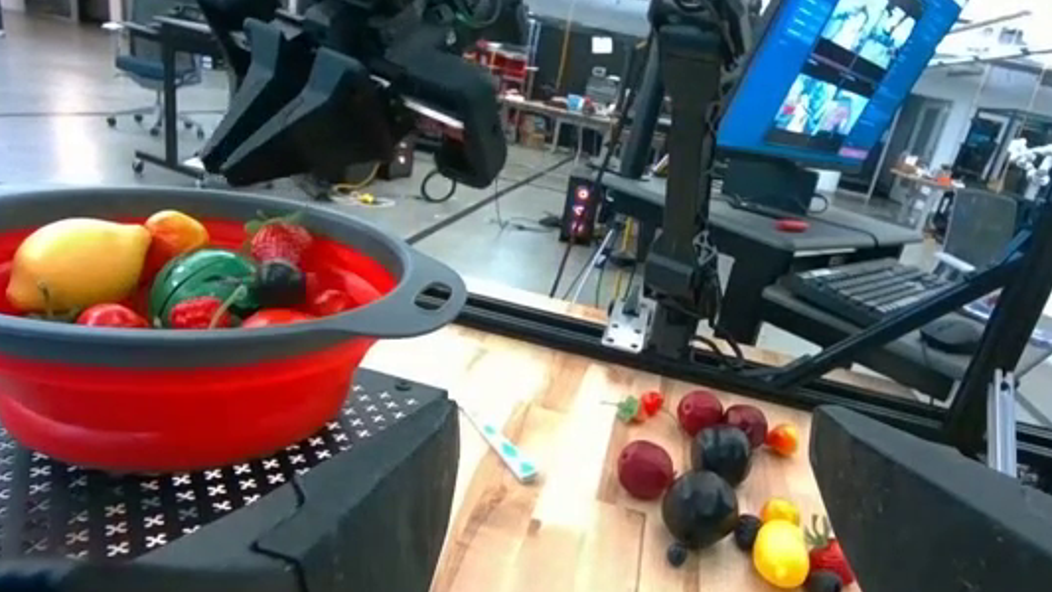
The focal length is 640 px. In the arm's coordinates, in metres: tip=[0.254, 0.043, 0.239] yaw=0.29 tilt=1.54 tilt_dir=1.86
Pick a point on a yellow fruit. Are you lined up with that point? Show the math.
Yellow fruit: pixel (81, 255)
Where the gripper would land if it went straight down: below the picture
Error right in the picture: about -0.224 m
Error up in the picture: about 0.174 m
Picture right, in the arm's axes = (cos(yaw), sin(yaw)) = (cos(0.29), sin(0.29)) = (0.958, 0.286)
Picture up, in the arm's axes = (-sin(yaw), cos(yaw)) = (-0.286, 0.958)
Move = error right * picture right + error up * picture up = -0.224 * (0.958, 0.286) + 0.174 * (-0.286, 0.958) = (-0.264, 0.103) m
Target = tip + move = (0.254, 0.043) + (-0.264, 0.103) = (-0.010, 0.146) m
Length of the move = sqrt((-0.264)^2 + 0.103^2) = 0.283 m
Lined up (within 0.02 m)? 0.283 >= 0.02, so no
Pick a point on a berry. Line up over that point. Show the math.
Berry: pixel (822, 587)
Where the gripper would land if it went straight down: below the picture
Error right in the picture: about 0.218 m
Error up in the picture: about 0.263 m
Picture right, in the arm's axes = (cos(yaw), sin(yaw)) = (cos(0.29), sin(0.29)) = (0.958, 0.286)
Picture up, in the arm's axes = (-sin(yaw), cos(yaw)) = (-0.286, 0.958)
Move = error right * picture right + error up * picture up = 0.218 * (0.958, 0.286) + 0.263 * (-0.286, 0.958) = (0.134, 0.314) m
Target = tip + move = (0.254, 0.043) + (0.134, 0.314) = (0.388, 0.357) m
Length of the move = sqrt(0.134^2 + 0.314^2) = 0.341 m
Lined up before the move (within 0.02 m)? 0.341 >= 0.02, so no
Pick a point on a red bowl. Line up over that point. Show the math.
Red bowl: pixel (121, 399)
Where the gripper would land if it went straight down: below the picture
Error right in the picture: about -0.152 m
Error up in the picture: about 0.089 m
Picture right, in the arm's axes = (cos(yaw), sin(yaw)) = (cos(0.29), sin(0.29)) = (0.958, 0.286)
Picture up, in the arm's axes = (-sin(yaw), cos(yaw)) = (-0.286, 0.958)
Move = error right * picture right + error up * picture up = -0.152 * (0.958, 0.286) + 0.089 * (-0.286, 0.958) = (-0.171, 0.042) m
Target = tip + move = (0.254, 0.043) + (-0.171, 0.042) = (0.083, 0.085) m
Length of the move = sqrt((-0.171)^2 + 0.042^2) = 0.176 m
Lined up before the move (within 0.02 m)? 0.176 >= 0.02, so no
